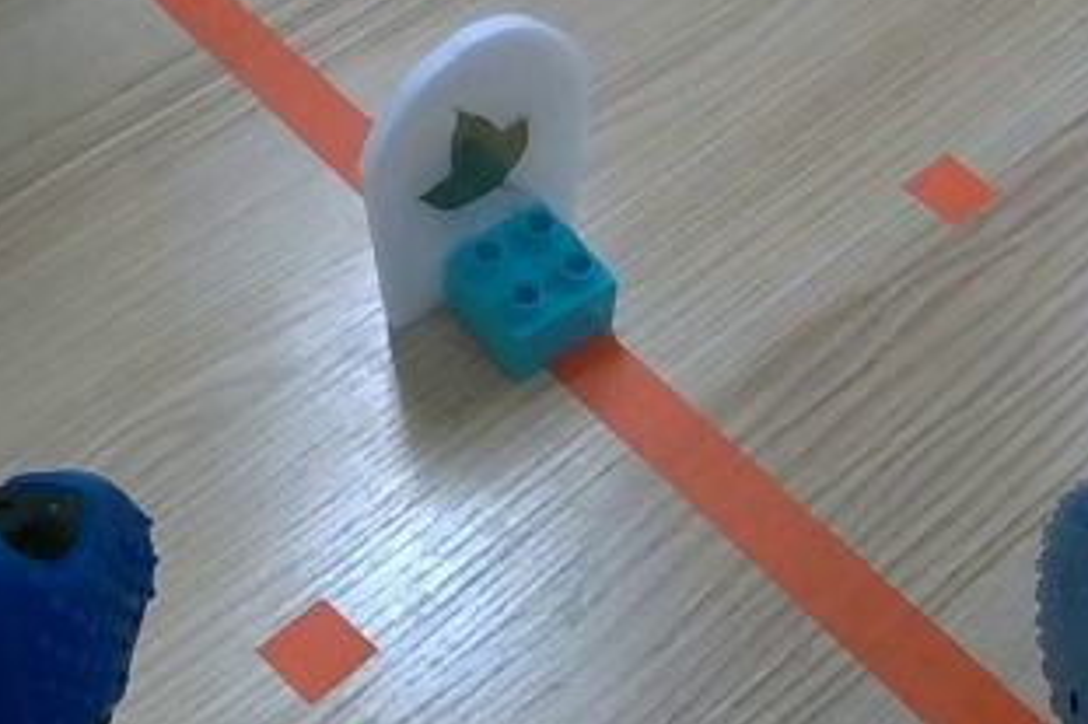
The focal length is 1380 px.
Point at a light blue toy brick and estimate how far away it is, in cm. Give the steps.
Location: (526, 288)
Opposite edges: (496, 228), (567, 349)
Span in pixels = √((567 − 496)² + (349 − 228)²) = 140 px
Physical span ≈ 3.6 cm
Distance from the camera = focal length × physical span ÷ span in pixels = 1380 × 3.6 ÷ 140 = 35.5 cm
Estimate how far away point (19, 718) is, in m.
0.10
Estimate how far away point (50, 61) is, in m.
0.43
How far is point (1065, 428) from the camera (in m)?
0.34
